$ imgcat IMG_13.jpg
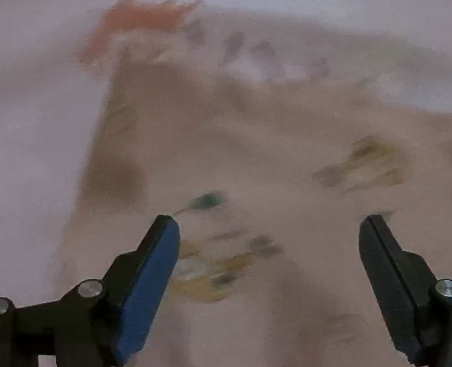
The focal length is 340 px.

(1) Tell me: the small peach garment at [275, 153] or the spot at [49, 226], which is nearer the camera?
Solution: the spot at [49, 226]
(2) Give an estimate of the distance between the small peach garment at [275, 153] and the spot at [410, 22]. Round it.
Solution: Just about 7 inches.
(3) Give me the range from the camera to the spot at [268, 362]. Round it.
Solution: Around 5 inches.
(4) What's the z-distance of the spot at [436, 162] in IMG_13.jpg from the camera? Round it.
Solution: Close to 7 inches.
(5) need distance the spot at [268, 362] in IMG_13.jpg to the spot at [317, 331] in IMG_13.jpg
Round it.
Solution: ~1 inch
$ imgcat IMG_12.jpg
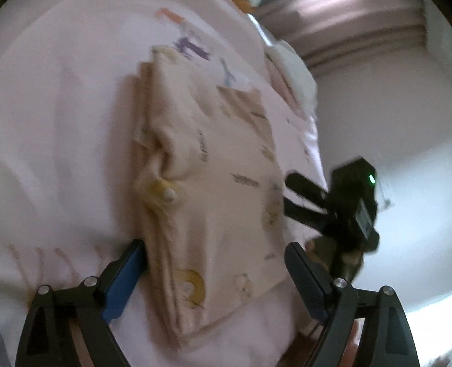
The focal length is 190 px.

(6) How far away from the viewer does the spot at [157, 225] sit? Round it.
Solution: Depth: 3 inches.
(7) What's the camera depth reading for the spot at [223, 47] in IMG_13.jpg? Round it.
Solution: I'd estimate 7 inches.
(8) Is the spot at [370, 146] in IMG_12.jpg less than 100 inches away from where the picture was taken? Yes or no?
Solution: yes
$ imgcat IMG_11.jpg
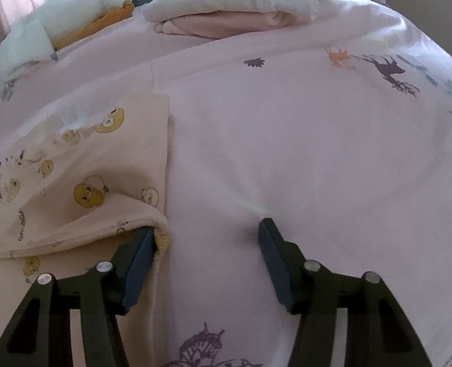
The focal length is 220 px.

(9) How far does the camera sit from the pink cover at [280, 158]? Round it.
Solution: 5 inches.
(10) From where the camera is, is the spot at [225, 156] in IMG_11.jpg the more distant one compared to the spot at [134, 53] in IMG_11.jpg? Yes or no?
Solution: no
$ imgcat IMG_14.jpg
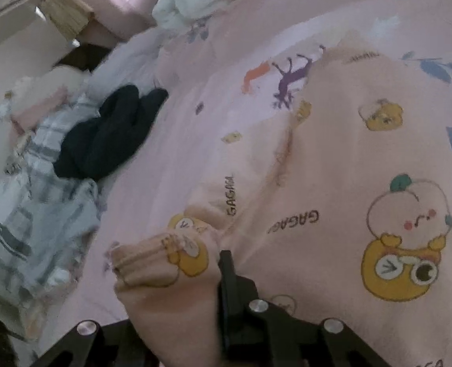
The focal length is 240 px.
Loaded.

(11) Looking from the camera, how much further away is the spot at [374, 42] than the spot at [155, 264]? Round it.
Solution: The spot at [374, 42] is 6 inches farther back.
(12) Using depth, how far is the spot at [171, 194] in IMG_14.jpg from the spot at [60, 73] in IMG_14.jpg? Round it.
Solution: roughly 42 inches
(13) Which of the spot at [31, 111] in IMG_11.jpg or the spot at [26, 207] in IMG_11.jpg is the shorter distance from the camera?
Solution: It's the spot at [26, 207] in IMG_11.jpg.
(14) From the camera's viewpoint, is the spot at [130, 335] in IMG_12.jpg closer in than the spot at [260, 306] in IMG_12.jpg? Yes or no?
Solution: yes
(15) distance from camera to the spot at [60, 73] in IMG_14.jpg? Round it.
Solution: I'd say 34 inches.
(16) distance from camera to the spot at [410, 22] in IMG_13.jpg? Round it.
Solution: Roughly 8 inches.
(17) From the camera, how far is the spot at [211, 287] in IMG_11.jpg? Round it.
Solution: Around 4 inches.
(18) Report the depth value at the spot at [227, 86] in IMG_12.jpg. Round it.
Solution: The camera is 10 inches from the spot at [227, 86] in IMG_12.jpg.
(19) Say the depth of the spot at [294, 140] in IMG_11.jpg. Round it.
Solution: Estimated at 6 inches.
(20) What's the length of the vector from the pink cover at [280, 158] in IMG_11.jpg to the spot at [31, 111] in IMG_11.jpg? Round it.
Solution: Close to 21 inches.
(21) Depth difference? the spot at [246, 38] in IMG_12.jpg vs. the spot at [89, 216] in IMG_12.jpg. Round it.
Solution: Estimated 14 inches.
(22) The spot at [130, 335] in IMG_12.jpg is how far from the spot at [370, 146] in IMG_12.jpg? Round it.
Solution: 59 inches or so.
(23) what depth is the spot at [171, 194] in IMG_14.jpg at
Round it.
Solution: Maybe 11 inches.
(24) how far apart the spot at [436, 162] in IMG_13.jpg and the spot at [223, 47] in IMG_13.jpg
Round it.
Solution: Roughly 5 inches.
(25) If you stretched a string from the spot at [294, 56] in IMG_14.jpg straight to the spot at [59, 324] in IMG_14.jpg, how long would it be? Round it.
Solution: Around 22 inches, point to point.
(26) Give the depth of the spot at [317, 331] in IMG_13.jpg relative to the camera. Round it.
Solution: Roughly 5 inches.
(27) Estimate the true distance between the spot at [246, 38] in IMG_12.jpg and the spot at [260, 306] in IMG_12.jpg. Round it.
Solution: About 24 inches, straight-line.
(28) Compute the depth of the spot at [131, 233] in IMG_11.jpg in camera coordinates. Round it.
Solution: 4 inches or so.
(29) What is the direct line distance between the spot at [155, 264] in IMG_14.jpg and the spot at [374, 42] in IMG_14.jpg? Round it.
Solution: It's about 12 inches.
